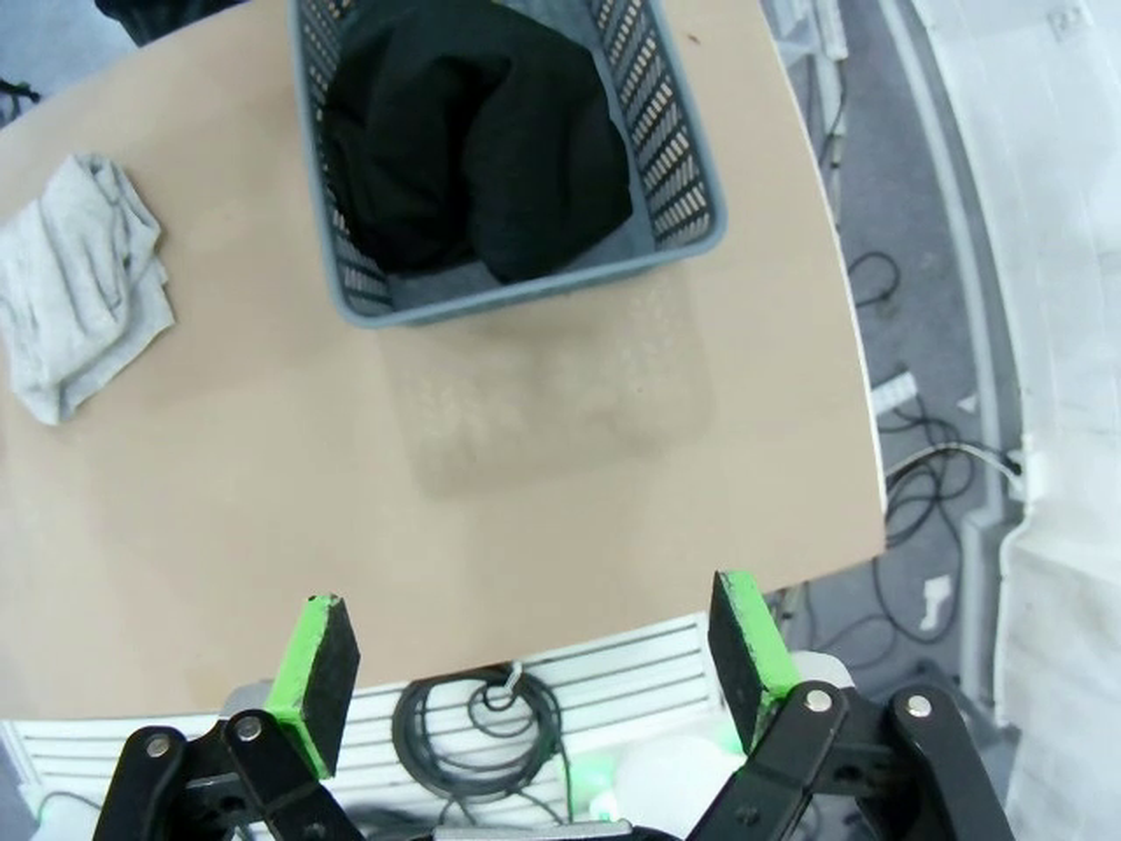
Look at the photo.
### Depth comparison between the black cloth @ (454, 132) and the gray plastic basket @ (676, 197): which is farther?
The gray plastic basket.

